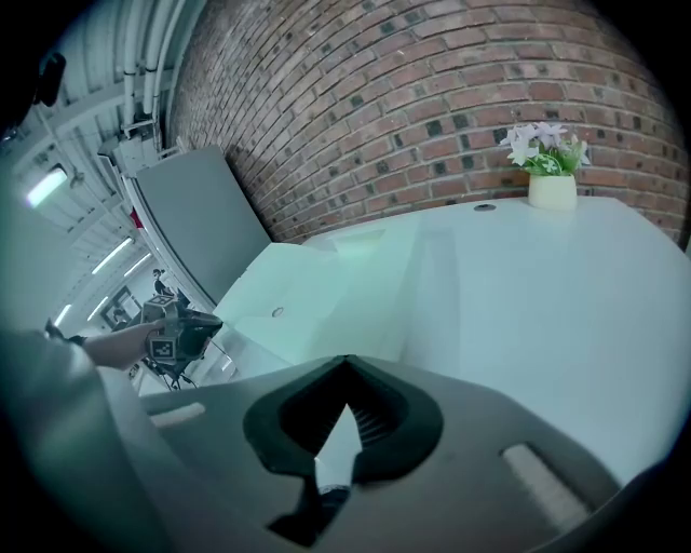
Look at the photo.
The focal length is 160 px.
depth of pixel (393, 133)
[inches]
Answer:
Looks like 15.3 inches.
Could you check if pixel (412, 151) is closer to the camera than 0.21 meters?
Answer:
no
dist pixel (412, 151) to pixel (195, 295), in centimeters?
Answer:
111.6 centimeters or so.
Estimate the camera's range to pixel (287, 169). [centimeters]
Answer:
Pixel (287, 169) sits about 65.3 centimeters away.
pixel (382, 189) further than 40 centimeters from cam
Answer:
yes
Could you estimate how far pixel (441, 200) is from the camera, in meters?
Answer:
The depth is 0.452 meters.
